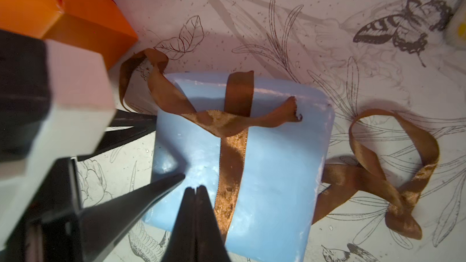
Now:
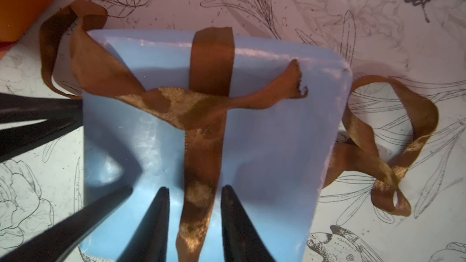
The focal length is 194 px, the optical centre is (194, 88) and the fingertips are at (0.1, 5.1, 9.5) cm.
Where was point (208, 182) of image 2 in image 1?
[234, 176]
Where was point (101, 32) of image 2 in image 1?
[171, 75]
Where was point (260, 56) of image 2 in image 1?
[270, 93]
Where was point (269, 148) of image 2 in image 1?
[277, 157]
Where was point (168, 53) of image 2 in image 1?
[212, 89]
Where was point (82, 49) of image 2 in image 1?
[159, 85]
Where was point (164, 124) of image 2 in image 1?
[207, 134]
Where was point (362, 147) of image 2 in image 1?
[369, 170]
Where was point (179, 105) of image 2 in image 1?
[218, 121]
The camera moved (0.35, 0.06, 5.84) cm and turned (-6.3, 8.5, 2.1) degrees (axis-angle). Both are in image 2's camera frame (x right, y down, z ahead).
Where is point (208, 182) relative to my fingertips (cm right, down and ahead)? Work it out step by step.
Same point in image 1: (234, 176)
Lens distortion: small, but non-square pixels can throw off triangulation
Estimated depth: about 10.0 cm
Right of the camera: about 0.7 cm
Down from the camera: about 4.5 cm
From the fingertips = (right, down, depth) - fingertips = (0.7, 4.5, 10.0) - (0.1, 5.1, 9.5) = (0.6, -0.6, 0.5) cm
If I closed now, would that point be between the fingertips? maybe
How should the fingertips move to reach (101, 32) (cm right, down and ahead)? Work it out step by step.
Same point in image 1: (171, 75)
Lens distortion: small
With the camera's turn undone = (171, 75) rotated by (6.3, -8.5, -2.1) degrees = (140, 54)
Disparity in x = 140 - 101 = 39 px
Pixels from centre = 140 - 194 = -54 px
Depth = (focal length * move right - pixels from centre * move ahead) / disparity = (194 * 0.35 - (-54) * 5.84) / 39 = (67.9 - (-315.36)) / 39 = 383.26 / 39 = 9.8 cm
Right of the camera: about -4.7 cm
Down from the camera: about -2.6 cm
From the fingertips = (right, down, depth) - fingertips = (-4.7, -2.6, 9.8) - (0.1, 5.1, 9.5) = (-4.8, -7.7, 0.3) cm
If I closed now, would that point be between the fingertips? no
